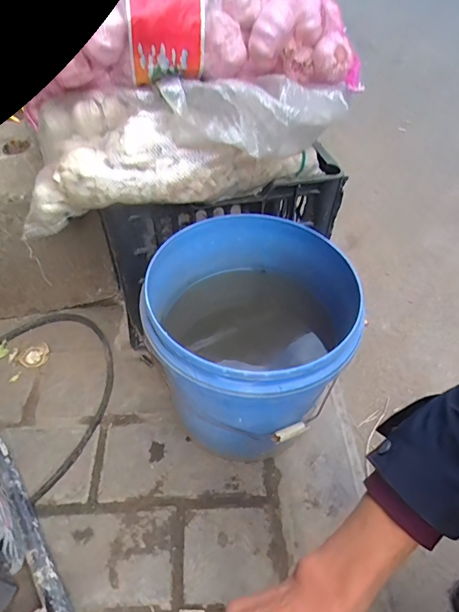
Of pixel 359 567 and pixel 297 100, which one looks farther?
pixel 297 100

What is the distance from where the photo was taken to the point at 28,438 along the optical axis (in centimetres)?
64.6

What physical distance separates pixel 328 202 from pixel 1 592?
57.9cm

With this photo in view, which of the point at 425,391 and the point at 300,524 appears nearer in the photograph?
the point at 300,524

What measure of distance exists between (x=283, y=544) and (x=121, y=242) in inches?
18.10

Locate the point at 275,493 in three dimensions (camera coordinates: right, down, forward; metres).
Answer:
(0.066, 0.268, 0.598)

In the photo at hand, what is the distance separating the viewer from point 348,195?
1.43 meters

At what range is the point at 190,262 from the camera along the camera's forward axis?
0.60 meters

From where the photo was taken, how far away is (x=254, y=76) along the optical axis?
20.32 inches

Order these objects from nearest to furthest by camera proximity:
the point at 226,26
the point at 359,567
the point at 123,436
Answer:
the point at 359,567 → the point at 226,26 → the point at 123,436

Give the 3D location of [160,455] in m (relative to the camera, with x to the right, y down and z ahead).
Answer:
(-0.104, 0.224, 0.630)

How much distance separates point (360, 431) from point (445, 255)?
669 millimetres

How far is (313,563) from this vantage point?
0.35 meters

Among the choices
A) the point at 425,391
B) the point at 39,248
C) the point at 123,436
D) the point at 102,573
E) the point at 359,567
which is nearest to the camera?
the point at 359,567

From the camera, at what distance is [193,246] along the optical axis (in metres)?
0.59

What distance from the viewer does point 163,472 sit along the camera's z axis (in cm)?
61.2

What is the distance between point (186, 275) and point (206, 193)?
12.9 cm

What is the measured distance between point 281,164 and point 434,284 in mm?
761

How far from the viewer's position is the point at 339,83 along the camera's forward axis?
0.52m

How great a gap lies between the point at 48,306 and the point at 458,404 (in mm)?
716

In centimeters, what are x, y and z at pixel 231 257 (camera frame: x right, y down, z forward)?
(0.2, -7.3, 63.3)

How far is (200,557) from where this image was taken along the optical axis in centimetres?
53.6

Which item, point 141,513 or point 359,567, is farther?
point 141,513
